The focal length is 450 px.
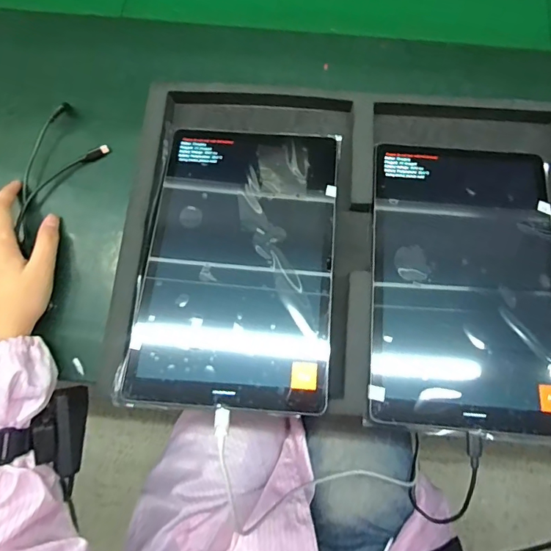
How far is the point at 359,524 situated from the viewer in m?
0.54

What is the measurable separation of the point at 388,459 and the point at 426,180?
0.34m

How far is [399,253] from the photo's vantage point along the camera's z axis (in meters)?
0.41

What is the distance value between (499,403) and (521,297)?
9.1cm

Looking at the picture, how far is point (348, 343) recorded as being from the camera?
0.39 metres

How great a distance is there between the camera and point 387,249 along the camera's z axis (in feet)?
1.33

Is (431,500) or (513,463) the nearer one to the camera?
(431,500)

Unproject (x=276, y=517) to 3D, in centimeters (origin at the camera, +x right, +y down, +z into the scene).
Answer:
(0.5, 23.6, 50.0)

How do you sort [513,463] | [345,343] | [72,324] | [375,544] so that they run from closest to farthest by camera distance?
[345,343], [72,324], [375,544], [513,463]

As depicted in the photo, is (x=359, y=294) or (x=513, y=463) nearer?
(x=359, y=294)

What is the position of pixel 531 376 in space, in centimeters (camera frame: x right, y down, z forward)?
(21.3, 8.0, 37.7)

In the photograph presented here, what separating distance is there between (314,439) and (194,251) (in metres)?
0.30

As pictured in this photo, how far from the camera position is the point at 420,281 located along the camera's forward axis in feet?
1.31

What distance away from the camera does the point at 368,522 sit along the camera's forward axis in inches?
21.15

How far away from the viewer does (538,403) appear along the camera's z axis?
0.37 metres

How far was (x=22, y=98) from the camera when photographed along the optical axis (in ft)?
1.62

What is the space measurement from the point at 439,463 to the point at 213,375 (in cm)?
89.2

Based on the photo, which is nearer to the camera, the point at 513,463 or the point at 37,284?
the point at 37,284

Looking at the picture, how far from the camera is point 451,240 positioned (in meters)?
0.41

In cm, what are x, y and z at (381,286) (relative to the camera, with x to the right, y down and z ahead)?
(9.6, 0.6, 39.8)

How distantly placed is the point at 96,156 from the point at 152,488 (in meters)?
0.40

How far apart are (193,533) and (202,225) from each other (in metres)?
0.34

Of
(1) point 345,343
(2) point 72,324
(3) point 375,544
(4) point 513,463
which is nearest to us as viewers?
(1) point 345,343
